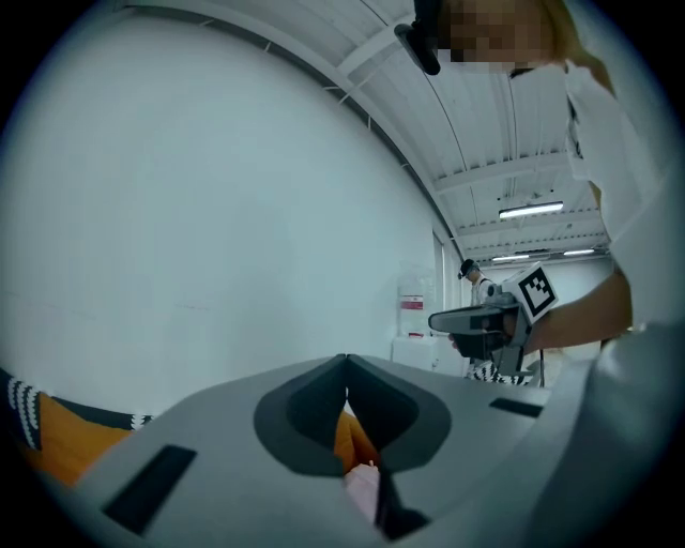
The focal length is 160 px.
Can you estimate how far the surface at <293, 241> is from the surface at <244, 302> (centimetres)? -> 31.6 centimeters
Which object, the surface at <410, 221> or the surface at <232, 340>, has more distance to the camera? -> the surface at <410, 221>
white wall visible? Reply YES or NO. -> YES
